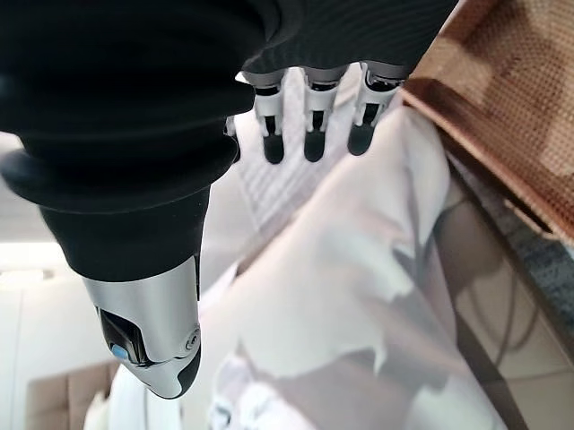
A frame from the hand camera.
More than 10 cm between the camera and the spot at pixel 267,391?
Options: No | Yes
Yes
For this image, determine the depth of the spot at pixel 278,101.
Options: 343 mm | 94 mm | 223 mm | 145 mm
145 mm
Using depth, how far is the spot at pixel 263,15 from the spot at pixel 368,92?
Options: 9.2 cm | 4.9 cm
9.2 cm
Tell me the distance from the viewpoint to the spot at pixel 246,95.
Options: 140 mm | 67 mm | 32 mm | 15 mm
67 mm
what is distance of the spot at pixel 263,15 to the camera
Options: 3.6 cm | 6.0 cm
6.0 cm
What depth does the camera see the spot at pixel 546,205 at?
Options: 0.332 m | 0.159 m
0.332 m
